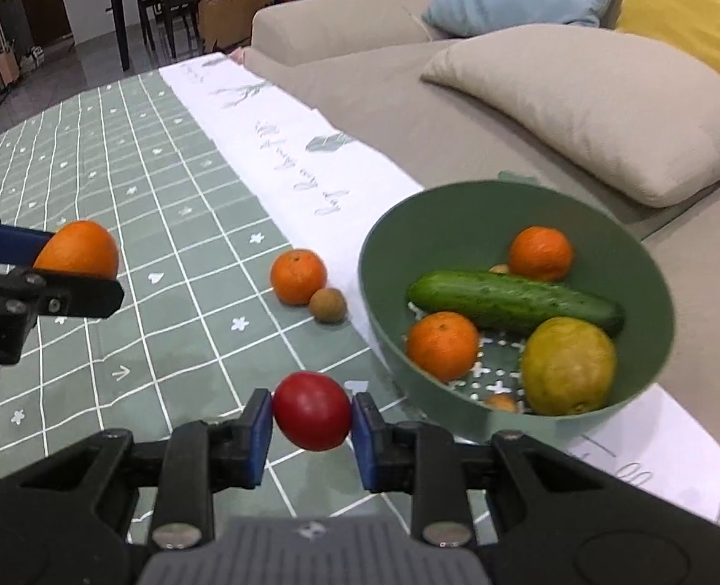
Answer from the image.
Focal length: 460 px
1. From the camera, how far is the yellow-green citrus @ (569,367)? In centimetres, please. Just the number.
23.4
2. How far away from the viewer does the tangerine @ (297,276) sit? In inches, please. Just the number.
13.2
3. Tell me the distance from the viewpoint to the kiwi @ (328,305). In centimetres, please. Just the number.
32.9
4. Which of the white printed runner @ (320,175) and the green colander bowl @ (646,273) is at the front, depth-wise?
green colander bowl
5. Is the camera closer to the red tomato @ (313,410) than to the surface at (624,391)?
yes
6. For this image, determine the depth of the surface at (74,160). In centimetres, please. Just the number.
60.3
